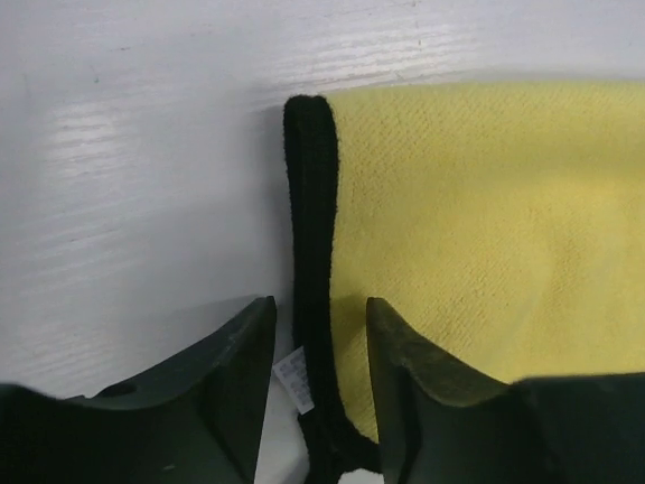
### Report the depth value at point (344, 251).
14.2 centimeters

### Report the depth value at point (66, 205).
12.7 centimeters

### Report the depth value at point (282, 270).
14.8 centimeters

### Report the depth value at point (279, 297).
15.0 centimeters

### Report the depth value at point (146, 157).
13.0 centimeters

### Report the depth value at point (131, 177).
13.0 centimeters

